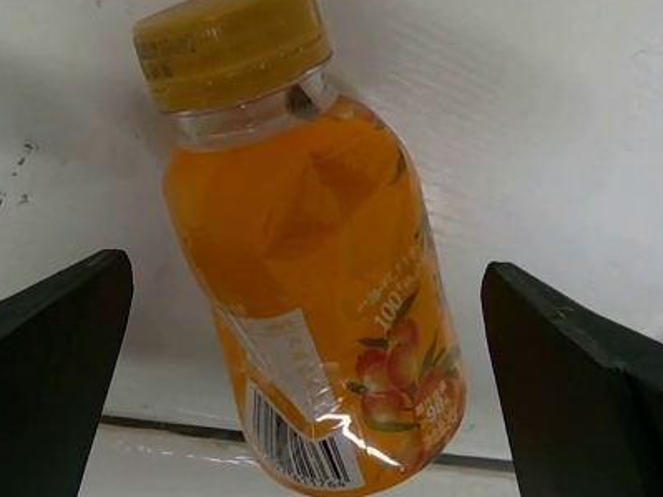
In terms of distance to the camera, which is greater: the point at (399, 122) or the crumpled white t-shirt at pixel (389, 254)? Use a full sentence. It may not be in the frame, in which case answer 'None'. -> None
orange bottle visible? (Y/N) -> Y
